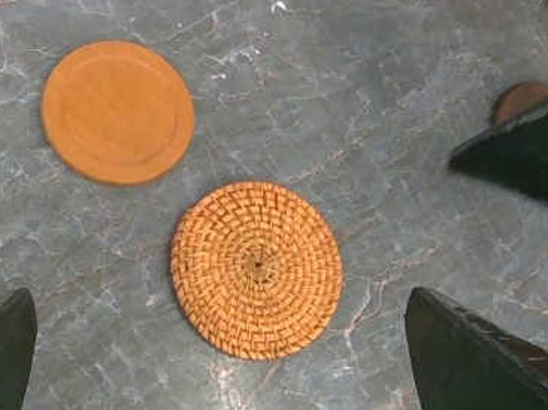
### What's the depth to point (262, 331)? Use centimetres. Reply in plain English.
Maybe 37 centimetres.

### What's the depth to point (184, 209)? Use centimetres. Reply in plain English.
Maybe 38 centimetres.

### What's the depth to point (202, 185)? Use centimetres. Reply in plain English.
Maybe 39 centimetres.

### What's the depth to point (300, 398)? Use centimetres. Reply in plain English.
Maybe 38 centimetres.

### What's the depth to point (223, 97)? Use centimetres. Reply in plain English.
Maybe 41 centimetres.

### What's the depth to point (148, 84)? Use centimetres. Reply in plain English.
Maybe 39 centimetres.

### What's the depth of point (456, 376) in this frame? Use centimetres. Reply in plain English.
Looks like 12 centimetres.

